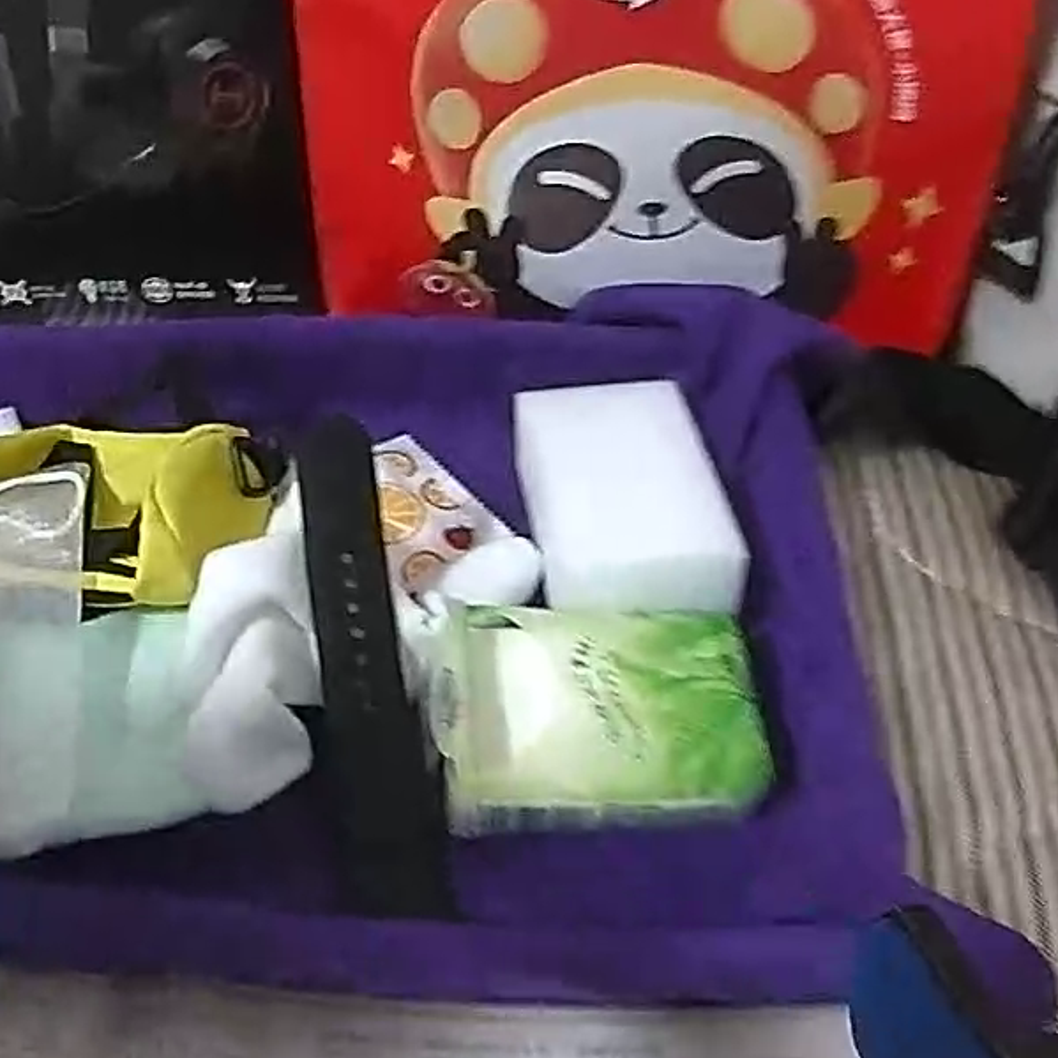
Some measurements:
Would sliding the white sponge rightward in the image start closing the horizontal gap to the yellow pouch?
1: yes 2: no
2: no
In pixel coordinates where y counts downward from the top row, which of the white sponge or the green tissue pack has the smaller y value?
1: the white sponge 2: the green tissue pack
1: the white sponge
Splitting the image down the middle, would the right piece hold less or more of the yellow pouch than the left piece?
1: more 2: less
2: less
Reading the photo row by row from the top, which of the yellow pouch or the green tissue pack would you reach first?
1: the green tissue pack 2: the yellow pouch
2: the yellow pouch
